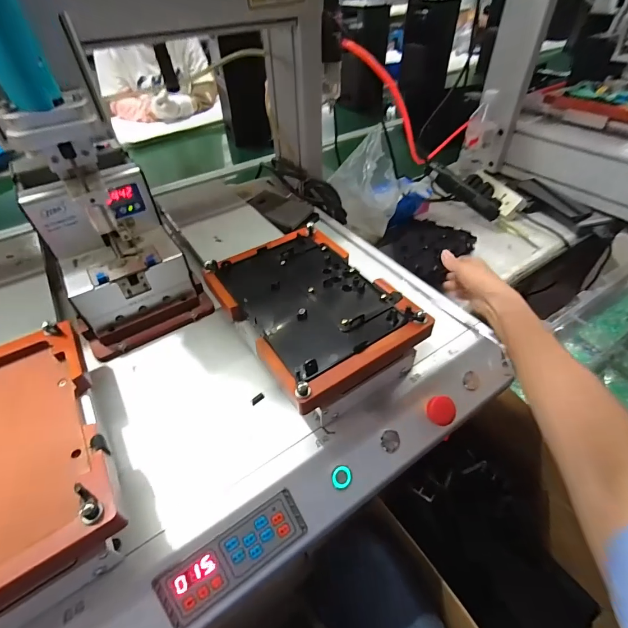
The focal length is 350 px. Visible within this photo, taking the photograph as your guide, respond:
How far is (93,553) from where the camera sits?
24.5 cm

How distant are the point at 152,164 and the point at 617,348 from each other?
68.48 inches

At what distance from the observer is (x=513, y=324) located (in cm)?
42.6

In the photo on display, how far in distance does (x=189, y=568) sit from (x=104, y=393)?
197 mm

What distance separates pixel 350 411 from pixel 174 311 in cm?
24.7

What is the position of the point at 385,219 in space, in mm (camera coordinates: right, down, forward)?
(152, -201, 749)

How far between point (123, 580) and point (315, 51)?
24.71 inches

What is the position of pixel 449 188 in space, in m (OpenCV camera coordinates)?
(0.306, -0.282, 0.794)

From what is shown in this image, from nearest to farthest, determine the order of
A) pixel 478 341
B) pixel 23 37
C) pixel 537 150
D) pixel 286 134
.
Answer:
pixel 23 37 → pixel 478 341 → pixel 286 134 → pixel 537 150

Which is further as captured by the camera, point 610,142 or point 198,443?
point 610,142

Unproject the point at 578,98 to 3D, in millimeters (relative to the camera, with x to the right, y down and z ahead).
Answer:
(593, -484, 791)

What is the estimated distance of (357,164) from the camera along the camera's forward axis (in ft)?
2.167

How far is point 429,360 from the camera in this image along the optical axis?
1.286ft

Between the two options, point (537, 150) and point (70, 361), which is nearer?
point (70, 361)

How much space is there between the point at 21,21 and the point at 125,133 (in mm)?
1279

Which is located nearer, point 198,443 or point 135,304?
point 198,443

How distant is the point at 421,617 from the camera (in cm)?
43.7

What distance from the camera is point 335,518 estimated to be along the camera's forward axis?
315mm

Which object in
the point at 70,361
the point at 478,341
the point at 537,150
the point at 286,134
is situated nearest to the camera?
the point at 70,361

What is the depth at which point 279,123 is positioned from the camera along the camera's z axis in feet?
2.008

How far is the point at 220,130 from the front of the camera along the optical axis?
5.202ft

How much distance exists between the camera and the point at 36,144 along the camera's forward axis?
0.275 metres

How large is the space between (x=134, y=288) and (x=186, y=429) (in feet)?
0.561
